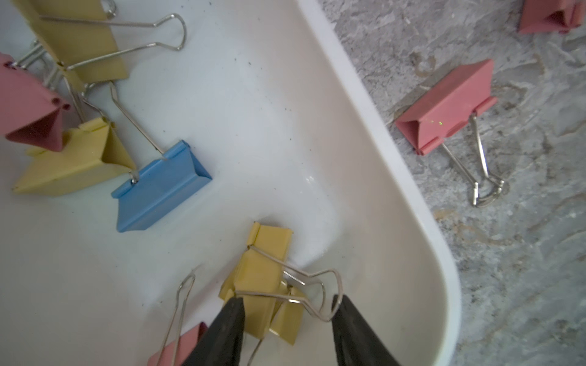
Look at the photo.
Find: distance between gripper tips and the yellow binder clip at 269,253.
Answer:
about 24 mm
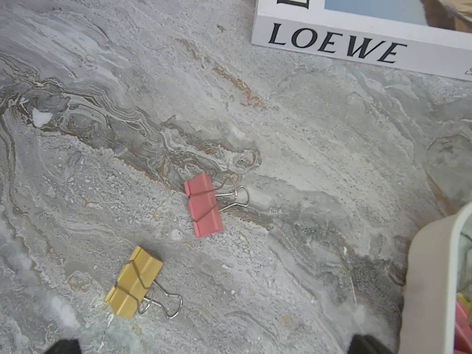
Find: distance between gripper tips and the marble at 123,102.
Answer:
about 256 mm
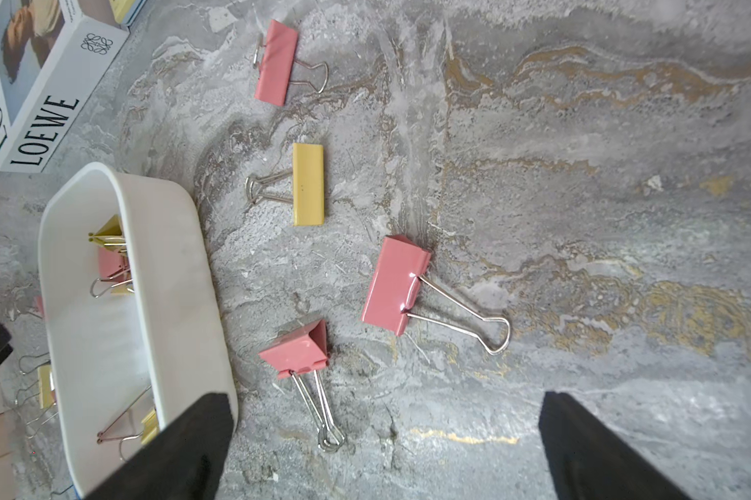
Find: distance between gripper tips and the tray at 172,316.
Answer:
about 222 mm
